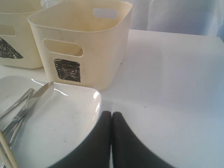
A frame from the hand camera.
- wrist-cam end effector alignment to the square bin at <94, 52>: Left 2.8 cm, then up 0.2 cm.
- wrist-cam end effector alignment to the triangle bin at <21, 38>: Left 19.4 cm, then up 1.6 cm.
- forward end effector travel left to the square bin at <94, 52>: 21.0 cm.
